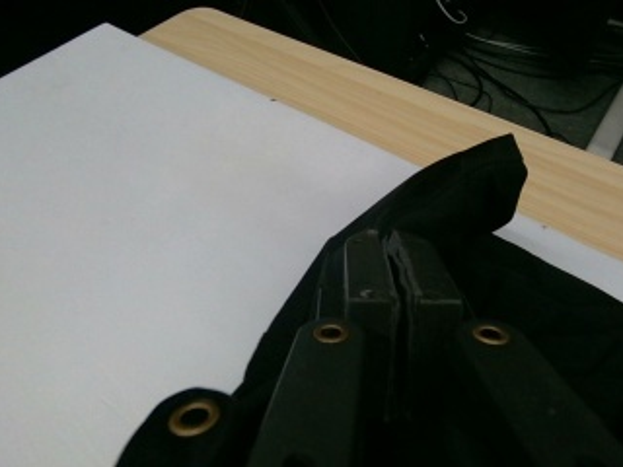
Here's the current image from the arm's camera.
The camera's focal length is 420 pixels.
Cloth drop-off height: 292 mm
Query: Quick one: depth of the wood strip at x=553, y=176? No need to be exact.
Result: 27 cm
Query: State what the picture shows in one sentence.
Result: The picture shows a dark gripper at a piece of black fabric on a white surface with a light wooden edge.
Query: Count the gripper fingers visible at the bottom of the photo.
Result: There are two gripper fingers.
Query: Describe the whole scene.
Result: A dark two-fingered gripper reaches over a white board lying on a light wooden surface, with black fabric bunched around its tips. Brass-coloured rings are visible near the bottom, and the dark background has some cables on the floor.
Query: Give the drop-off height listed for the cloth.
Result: The cloth drop-off height is listed as 292 mm.
